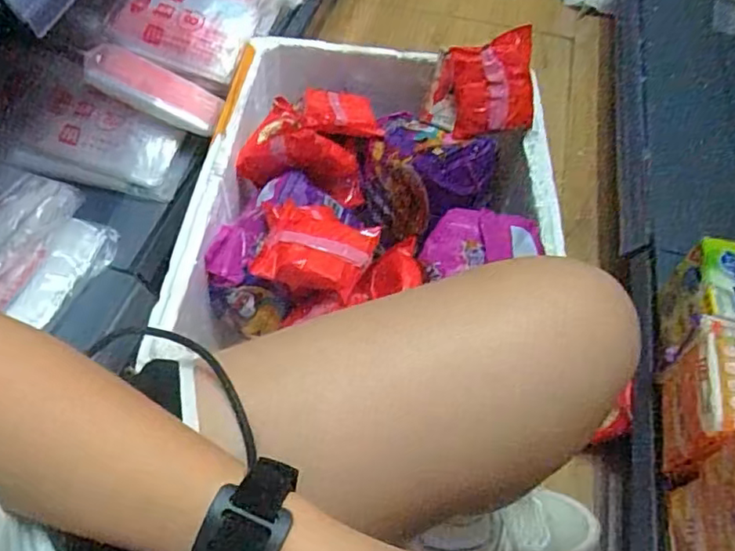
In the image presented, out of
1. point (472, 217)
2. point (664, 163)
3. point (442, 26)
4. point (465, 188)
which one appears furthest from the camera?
point (442, 26)

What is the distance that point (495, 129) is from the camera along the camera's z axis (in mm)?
810

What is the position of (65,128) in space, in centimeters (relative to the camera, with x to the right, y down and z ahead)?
(-41.8, -20.4, 80.2)

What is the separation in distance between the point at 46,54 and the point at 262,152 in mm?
323

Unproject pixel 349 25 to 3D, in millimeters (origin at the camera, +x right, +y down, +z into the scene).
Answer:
(-48, -644, 1517)

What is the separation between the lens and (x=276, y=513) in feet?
0.85

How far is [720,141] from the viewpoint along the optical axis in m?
1.04

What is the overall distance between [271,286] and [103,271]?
230mm

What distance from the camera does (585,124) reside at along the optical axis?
1351mm

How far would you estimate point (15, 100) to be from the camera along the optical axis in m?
0.80

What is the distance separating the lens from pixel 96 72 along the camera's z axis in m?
0.79

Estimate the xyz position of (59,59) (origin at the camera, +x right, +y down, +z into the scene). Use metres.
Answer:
(-0.415, -0.291, 0.779)

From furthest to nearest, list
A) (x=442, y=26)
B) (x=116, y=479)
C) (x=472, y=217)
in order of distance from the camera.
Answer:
(x=442, y=26) > (x=472, y=217) > (x=116, y=479)

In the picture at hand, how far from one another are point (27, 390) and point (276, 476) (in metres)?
0.12

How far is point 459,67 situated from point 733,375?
499 mm

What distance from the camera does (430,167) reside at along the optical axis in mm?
804

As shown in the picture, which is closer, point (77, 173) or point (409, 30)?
point (77, 173)

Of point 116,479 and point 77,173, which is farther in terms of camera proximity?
point 77,173

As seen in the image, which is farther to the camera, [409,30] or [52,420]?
[409,30]

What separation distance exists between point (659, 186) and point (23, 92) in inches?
40.78

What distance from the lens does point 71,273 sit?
27.94 inches

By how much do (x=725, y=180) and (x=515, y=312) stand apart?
0.85 meters

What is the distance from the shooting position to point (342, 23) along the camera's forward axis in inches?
59.37
